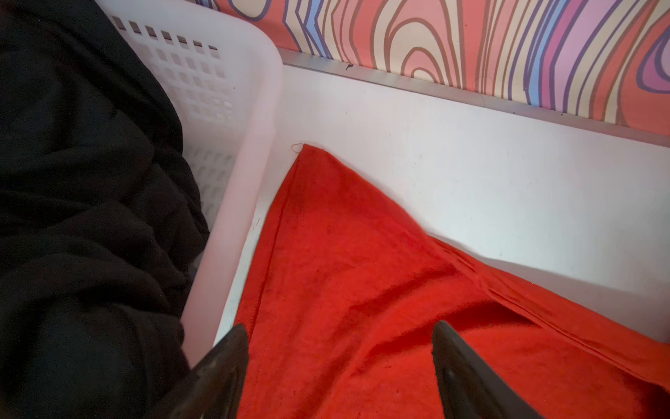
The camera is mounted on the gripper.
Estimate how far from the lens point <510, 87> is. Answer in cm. About 30.8 centimetres
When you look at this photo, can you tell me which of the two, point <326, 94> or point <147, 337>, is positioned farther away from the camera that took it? Point <326, 94>
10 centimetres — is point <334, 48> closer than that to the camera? No
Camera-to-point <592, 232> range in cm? About 26.7 centimetres
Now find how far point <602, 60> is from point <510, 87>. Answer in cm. About 8.5 centimetres
